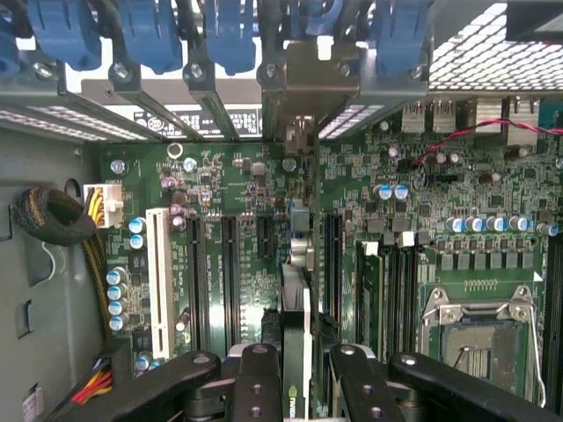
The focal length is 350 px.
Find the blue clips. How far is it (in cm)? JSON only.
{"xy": [146, 36], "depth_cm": 8.0}
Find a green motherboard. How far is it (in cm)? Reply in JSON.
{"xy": [237, 221], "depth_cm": 20.7}
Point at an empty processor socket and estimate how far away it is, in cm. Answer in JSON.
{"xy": [479, 330], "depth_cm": 21.9}
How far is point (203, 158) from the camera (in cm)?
20.4
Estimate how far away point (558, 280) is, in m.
0.219
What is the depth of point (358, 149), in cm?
20.7
